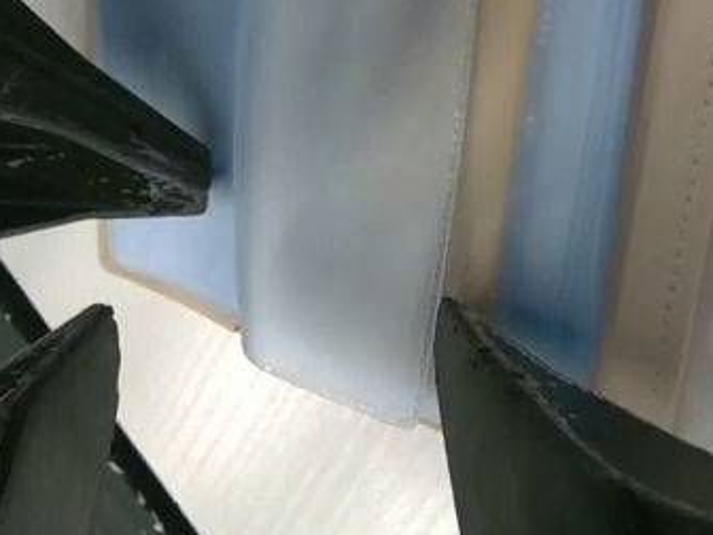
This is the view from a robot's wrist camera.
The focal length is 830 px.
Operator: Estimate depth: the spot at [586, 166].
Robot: 136 mm.
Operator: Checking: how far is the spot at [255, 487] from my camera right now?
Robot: 221 mm.
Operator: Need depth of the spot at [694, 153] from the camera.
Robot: 128 mm.
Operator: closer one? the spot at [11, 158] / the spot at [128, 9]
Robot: The spot at [11, 158].
